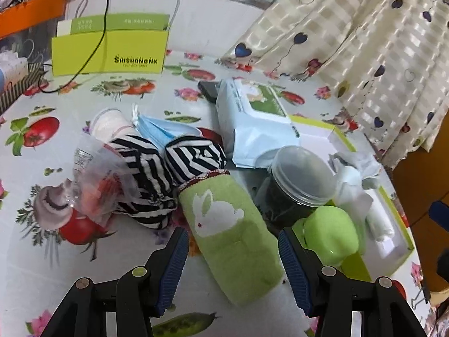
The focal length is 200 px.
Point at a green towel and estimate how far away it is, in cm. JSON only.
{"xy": [239, 250], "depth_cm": 14.7}
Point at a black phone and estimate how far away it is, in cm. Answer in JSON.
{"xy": [208, 87], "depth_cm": 35.0}
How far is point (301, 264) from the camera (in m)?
0.08
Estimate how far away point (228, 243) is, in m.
0.15
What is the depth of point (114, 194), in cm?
13.4
